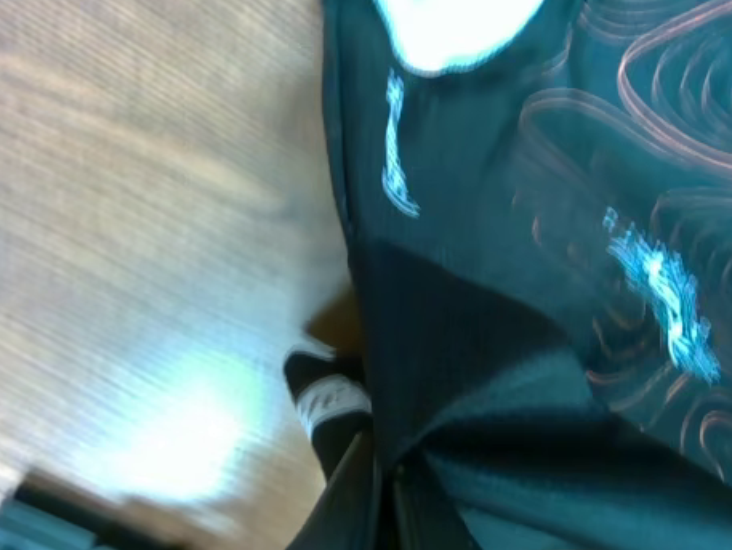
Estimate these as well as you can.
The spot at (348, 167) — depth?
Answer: Depth: 259 mm.
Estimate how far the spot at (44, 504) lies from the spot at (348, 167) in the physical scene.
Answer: approx 249 mm
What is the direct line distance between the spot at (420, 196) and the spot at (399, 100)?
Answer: I get 48 mm.
